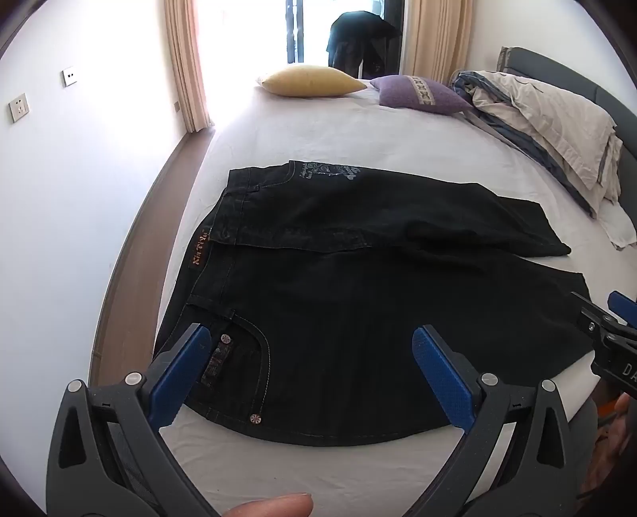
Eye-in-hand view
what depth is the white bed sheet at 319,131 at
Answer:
approximately 65.9 centimetres
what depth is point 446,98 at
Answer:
approximately 91.5 centimetres
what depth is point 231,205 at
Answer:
approximately 39.1 centimetres
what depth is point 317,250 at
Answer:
approximately 35.1 centimetres
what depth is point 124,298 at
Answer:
approximately 106.5 centimetres
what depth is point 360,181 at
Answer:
approximately 43.8 centimetres
